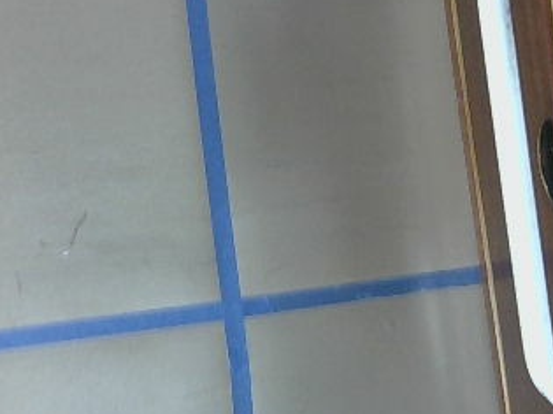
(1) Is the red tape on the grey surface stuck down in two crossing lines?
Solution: The tape is blue, not red.
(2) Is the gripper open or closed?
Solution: No gripper fingers can be clearly seen in the photo, so it isn't possible to tell.
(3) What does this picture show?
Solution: A grey surface marked with two crossing strips of blue tape, beside a brown wooden edge with a long, bright white strip on it.
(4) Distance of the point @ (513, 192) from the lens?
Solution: It's roughly 10.8 in from the lens.
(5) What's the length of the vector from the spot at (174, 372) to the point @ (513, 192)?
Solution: ~8.6 in
